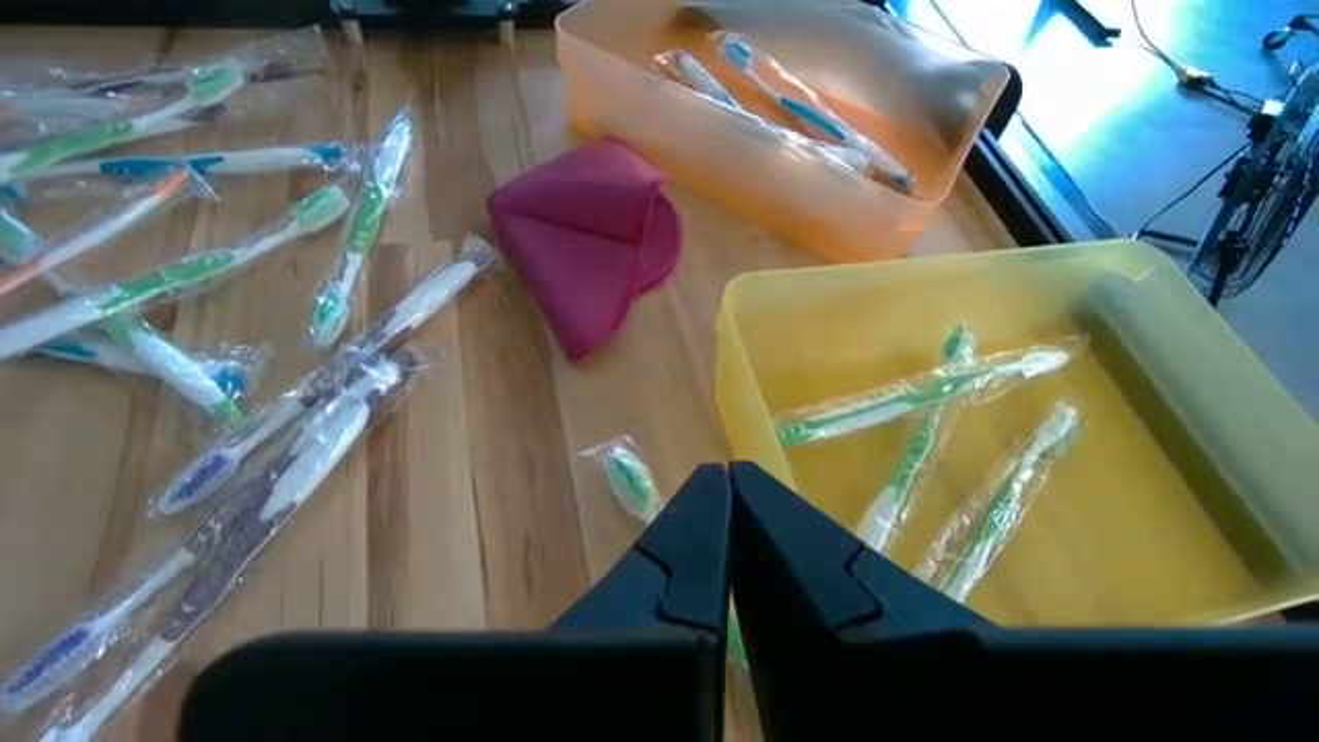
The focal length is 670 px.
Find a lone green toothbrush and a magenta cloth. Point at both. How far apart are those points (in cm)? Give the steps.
Lone green toothbrush: at (621, 481), depth ≈ 29.1 cm
Magenta cloth: at (588, 256), depth ≈ 36.6 cm
Offset in the image plane ≈ 11.3 cm
Depth offset = 36.6 − 29.1 = 7.5 cm
Total distance = √(offset in the image plane² + depth offset²) = √(11.3² + 7.5²) = 13.6 cm
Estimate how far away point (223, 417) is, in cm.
28.7
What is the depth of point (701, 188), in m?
0.425
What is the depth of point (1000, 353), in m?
0.366
